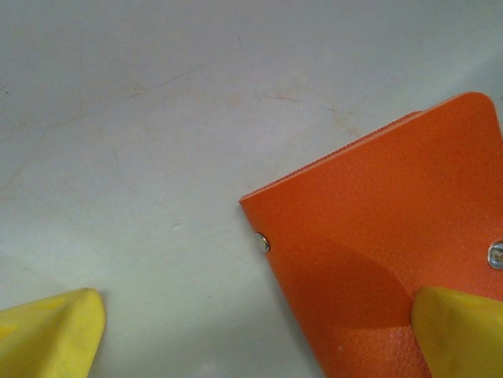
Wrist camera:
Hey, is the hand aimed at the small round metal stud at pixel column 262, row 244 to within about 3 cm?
Yes.
